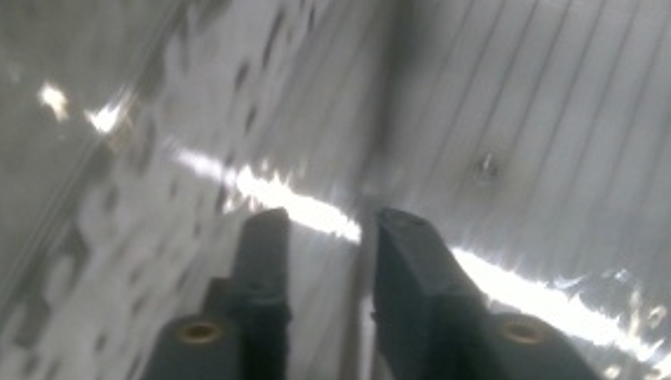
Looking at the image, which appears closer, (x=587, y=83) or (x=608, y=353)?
(x=608, y=353)

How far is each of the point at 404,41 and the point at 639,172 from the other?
88 millimetres

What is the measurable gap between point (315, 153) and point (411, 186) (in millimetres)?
34

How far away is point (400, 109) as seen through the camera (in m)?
0.181

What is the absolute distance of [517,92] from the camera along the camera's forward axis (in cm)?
18.0

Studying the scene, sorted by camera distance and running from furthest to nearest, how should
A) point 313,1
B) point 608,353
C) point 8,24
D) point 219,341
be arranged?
point 313,1
point 608,353
point 8,24
point 219,341

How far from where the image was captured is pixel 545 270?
16.1cm

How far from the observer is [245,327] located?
7.4 cm

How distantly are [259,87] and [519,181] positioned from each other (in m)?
0.089

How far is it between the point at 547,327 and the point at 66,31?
13.6cm

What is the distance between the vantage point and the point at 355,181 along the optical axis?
6.82 inches

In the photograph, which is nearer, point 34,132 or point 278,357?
point 278,357

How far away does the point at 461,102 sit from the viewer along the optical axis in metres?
0.180

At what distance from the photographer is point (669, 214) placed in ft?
0.542

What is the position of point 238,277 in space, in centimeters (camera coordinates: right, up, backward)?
(-1.6, -1.4, -8.0)

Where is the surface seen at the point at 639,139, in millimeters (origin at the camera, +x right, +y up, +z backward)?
(96, 16, -173)

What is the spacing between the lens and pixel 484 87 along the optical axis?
18.1 centimetres

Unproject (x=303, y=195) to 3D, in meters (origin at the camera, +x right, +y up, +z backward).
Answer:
(-0.011, -0.002, -0.172)

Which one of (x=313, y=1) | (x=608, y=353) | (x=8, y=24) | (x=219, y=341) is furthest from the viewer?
(x=313, y=1)

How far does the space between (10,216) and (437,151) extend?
0.440ft

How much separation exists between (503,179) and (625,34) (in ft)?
0.222

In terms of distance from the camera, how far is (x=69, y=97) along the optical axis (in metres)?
0.145

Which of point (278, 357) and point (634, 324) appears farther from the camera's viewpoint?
point (634, 324)
